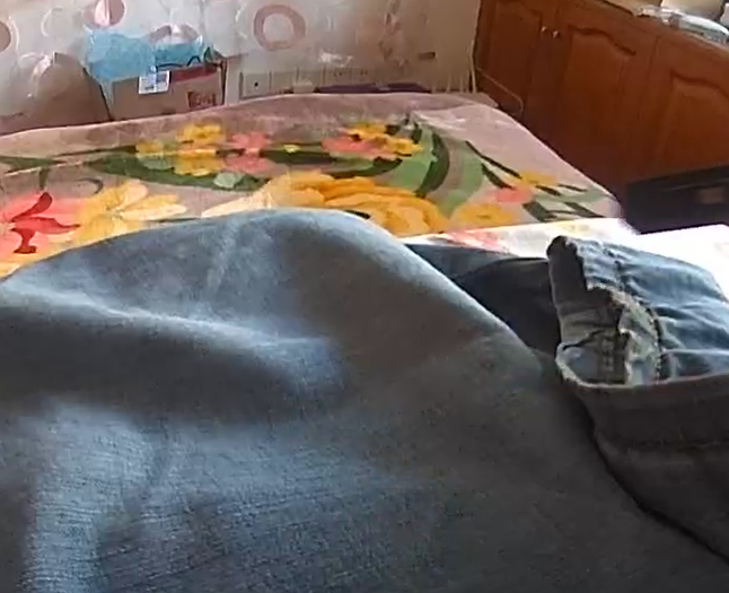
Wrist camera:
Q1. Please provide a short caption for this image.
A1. Denim garment beside a floral cover

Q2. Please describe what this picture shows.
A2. A denim garment lies in the foreground in front of a surface covered with a floral fabric, with a box against the wall and brown wooden cabinets in the background.

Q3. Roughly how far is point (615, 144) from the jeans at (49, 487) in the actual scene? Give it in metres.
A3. 1.71 metres.

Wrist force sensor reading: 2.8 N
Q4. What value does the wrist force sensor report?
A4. The wrist force sensor reports 2.8 N.

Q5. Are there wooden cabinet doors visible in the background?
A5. Yes, there are.

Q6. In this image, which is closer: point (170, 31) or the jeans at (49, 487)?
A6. The jeans at (49, 487).

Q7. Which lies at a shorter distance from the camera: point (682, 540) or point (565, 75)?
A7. Point (682, 540).

